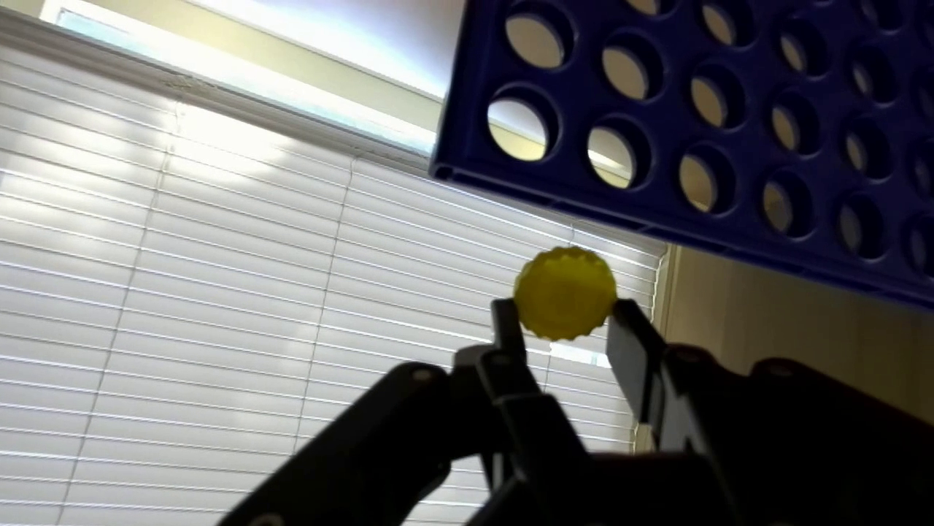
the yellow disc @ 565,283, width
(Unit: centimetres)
3.0

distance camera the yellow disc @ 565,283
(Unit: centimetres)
16.0

